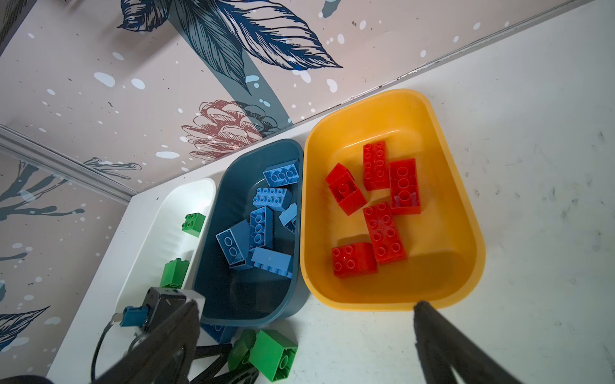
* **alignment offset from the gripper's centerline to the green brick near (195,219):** 20.2 cm left / 14.0 cm down
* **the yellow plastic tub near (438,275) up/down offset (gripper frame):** 8.7 cm down
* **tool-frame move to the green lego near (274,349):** 3.4 cm left / 16.7 cm down / 7.6 cm forward
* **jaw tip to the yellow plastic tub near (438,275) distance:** 19.0 cm
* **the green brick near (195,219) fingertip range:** 36.8 cm
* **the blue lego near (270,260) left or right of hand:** left
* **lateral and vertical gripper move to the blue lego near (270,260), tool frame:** 4.6 cm left / 12.4 cm down
